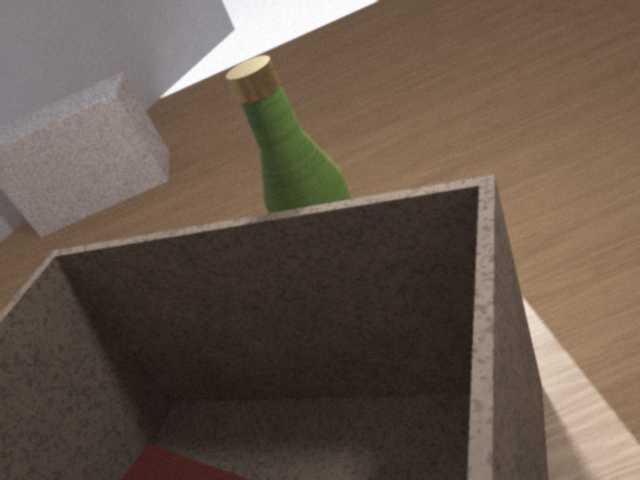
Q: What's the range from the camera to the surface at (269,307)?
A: 0.38 m.
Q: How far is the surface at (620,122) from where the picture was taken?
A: 2.15 m.
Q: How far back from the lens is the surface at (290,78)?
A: 3.82 m.
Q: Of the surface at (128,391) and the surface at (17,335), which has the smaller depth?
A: The surface at (17,335).
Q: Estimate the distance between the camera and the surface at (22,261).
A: 3.11 m.
